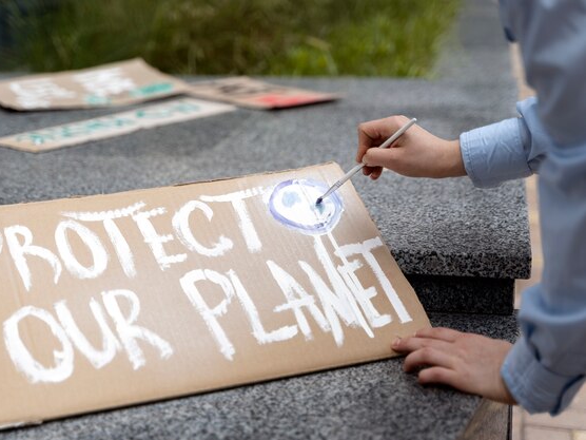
### How far into the scene is the paintbrush, counting from the camera? No need to be exact.
1.6m.

